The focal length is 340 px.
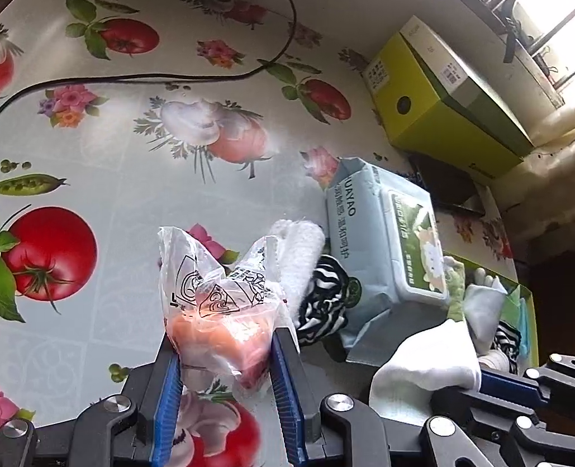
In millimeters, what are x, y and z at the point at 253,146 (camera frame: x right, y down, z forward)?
(-30, -80, 310)

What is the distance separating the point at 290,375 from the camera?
0.302ft

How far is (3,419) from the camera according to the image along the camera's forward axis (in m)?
0.130

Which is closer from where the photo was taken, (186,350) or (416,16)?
(186,350)

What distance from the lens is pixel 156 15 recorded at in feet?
1.091

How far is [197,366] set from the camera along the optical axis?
100 millimetres

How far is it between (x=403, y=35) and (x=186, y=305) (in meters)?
0.480

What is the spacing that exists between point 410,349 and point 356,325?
10.5cm

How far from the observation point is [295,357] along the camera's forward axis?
10.2 centimetres

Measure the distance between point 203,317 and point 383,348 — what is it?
190mm

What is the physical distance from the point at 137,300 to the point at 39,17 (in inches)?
11.58

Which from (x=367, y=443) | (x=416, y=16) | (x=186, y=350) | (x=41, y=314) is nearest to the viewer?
(x=367, y=443)

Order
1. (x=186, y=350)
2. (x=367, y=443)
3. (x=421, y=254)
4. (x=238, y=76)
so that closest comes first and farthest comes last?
(x=367, y=443)
(x=186, y=350)
(x=421, y=254)
(x=238, y=76)

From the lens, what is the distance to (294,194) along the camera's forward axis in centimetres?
31.0

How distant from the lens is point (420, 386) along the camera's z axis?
5.34 inches

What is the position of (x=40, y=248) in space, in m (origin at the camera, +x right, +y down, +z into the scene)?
(-0.162, 0.008, 0.185)

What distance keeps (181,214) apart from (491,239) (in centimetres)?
48.9

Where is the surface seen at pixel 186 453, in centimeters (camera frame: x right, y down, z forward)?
(-5.9, 14.2, 18.2)

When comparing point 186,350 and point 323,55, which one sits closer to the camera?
point 186,350

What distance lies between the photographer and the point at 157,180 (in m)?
0.249

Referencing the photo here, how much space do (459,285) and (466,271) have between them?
0.068 meters

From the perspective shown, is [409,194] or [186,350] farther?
[409,194]

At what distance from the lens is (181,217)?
246 millimetres
